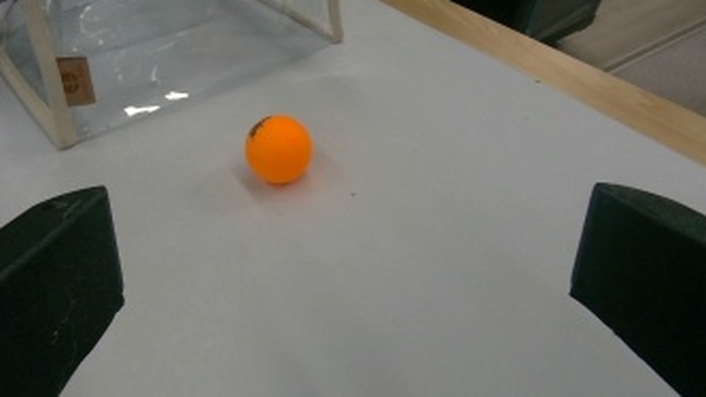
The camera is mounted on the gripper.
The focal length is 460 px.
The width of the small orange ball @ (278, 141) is 3.8 cm.
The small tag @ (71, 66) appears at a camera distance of 28.3 cm.
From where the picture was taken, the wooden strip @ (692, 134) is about 34.9 cm away.
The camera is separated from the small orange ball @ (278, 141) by 26.3 cm.
